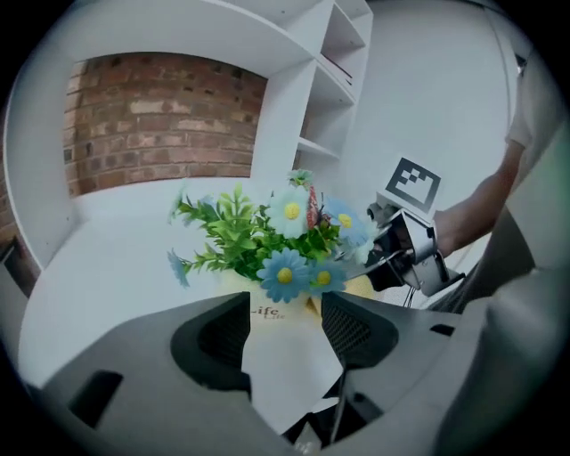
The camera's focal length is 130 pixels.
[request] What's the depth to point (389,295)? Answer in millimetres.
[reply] 238 millimetres
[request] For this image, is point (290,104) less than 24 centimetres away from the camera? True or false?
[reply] False
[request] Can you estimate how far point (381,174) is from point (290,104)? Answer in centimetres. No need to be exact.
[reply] 39 centimetres
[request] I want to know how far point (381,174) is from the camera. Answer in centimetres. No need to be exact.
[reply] 42 centimetres
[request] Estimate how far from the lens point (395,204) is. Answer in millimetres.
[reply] 116 millimetres
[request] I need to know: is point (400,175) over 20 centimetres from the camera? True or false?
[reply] False
